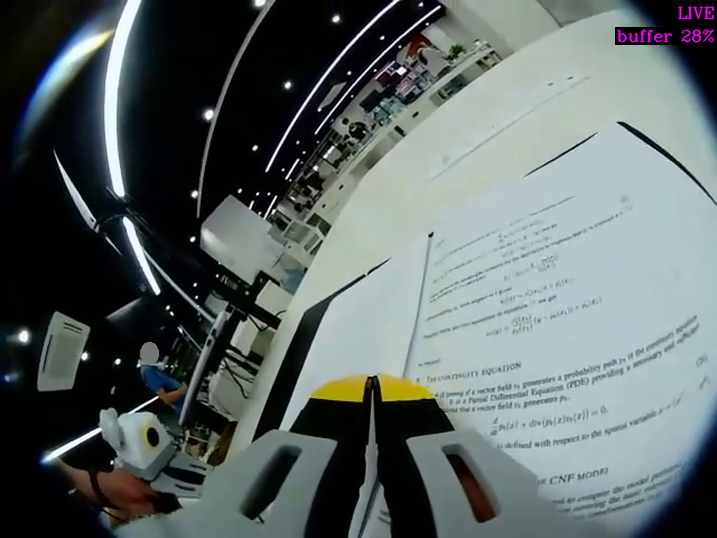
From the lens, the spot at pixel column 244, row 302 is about 53.2cm away.
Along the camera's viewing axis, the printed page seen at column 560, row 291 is 8.3cm out.
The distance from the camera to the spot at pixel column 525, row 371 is 7.8cm.
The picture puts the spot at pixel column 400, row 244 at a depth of 28.0cm.
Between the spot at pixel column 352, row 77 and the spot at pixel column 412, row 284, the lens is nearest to the spot at pixel column 412, row 284.
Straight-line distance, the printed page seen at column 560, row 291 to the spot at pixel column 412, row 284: 12.5cm.
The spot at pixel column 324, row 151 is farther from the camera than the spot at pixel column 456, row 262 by 480.4cm.
